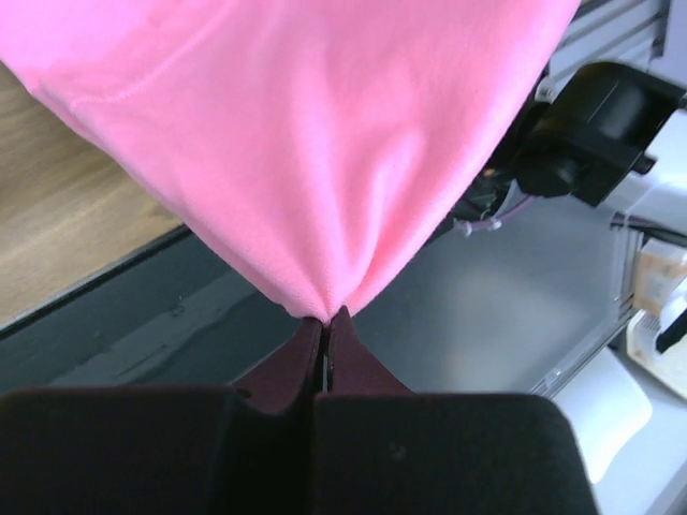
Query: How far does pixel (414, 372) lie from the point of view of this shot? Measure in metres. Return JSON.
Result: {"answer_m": 0.468}
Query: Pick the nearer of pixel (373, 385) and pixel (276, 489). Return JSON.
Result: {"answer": "pixel (276, 489)"}
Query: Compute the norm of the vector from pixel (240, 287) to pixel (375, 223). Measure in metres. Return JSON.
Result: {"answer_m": 0.182}
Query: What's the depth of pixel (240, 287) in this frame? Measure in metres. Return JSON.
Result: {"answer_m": 0.310}
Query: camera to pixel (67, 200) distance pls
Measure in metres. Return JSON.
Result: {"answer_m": 0.230}
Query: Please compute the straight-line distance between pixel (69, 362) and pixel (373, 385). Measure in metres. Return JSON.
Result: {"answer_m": 0.258}
